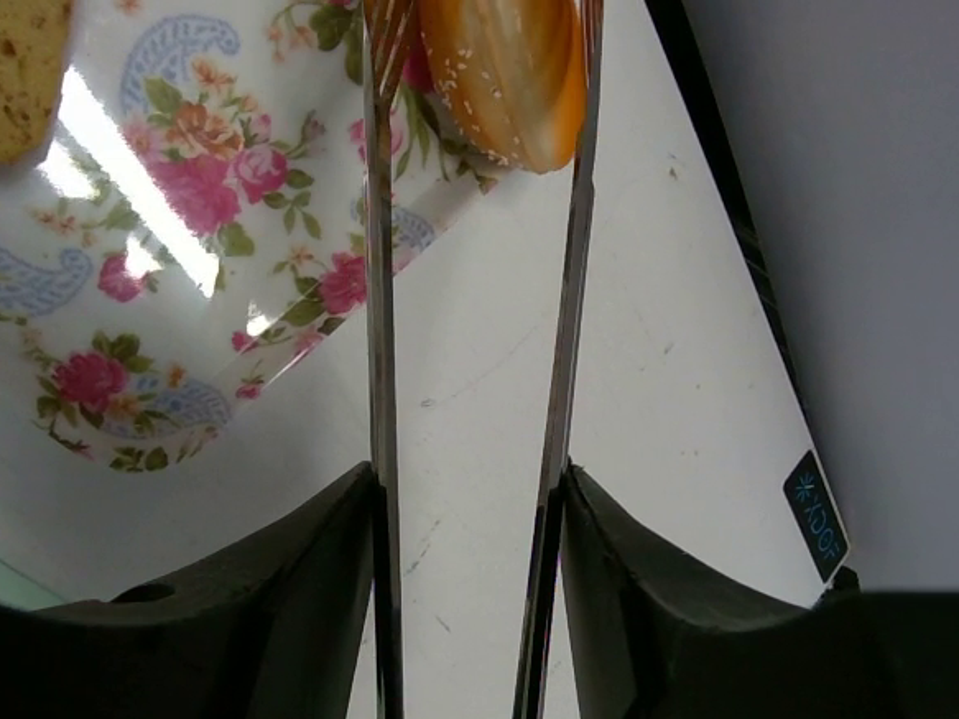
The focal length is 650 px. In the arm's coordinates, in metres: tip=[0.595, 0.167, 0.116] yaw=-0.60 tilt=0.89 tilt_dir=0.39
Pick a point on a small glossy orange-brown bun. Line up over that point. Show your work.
Small glossy orange-brown bun: pixel (504, 56)
Going straight down, the gripper lands at: (329, 411)
Error right in the image ≈ 0.036 m
Error up in the image ≈ 0.108 m
Image right, in the arm's axes = (cos(yaw), sin(yaw)) = (cos(-0.60), sin(-0.60)) = (0.825, -0.565)
Image up, in the arm's axes = (-sin(yaw), cos(yaw)) = (0.565, 0.825)
Move = error right × image right + error up × image up = 0.036 × (0.825, -0.565) + 0.108 × (0.565, 0.825) = (0.091, 0.069) m
Target = tip + move = (0.595, 0.167) + (0.091, 0.069) = (0.686, 0.236) m
Distance to move = √(0.091² + 0.069²) = 0.114 m
Lined up already (within 0.02 m)? 0.114 ≥ 0.02, so no
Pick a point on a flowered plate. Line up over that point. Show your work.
Flowered plate: pixel (168, 255)
Going straight down, the gripper lands at: (329, 411)
Error right in the image ≈ -0.049 m
Error up in the image ≈ 0.052 m
Image right, in the arm's axes = (cos(yaw), sin(yaw)) = (cos(-0.60), sin(-0.60)) = (0.825, -0.565)
Image up, in the arm's axes = (-sin(yaw), cos(yaw)) = (0.565, 0.825)
Move = error right × image right + error up × image up = -0.049 × (0.825, -0.565) + 0.052 × (0.565, 0.825) = (-0.011, 0.071) m
Target = tip + move = (0.595, 0.167) + (-0.011, 0.071) = (0.584, 0.238) m
Distance to move = √((-0.011)² + 0.071²) = 0.072 m
Lined up already (within 0.02 m)? 0.072 ≥ 0.02, so no
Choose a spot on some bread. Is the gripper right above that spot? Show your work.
Bread: pixel (18, 37)
Going straight down, the gripper lands at: (329, 411)
Error right in the image ≈ -0.078 m
Error up in the image ≈ 0.097 m
Image right, in the arm's axes = (cos(yaw), sin(yaw)) = (cos(-0.60), sin(-0.60)) = (0.825, -0.565)
Image up, in the arm's axes = (-sin(yaw), cos(yaw)) = (0.565, 0.825)
Move = error right × image right + error up × image up = -0.078 × (0.825, -0.565) + 0.097 × (0.565, 0.825) = (-0.010, 0.124) m
Target = tip + move = (0.595, 0.167) + (-0.010, 0.124) = (0.585, 0.291) m
Distance to move = √((-0.010)² + 0.124²) = 0.124 m
Lined up (within 0.02 m)? 0.124 ≥ 0.02, so no
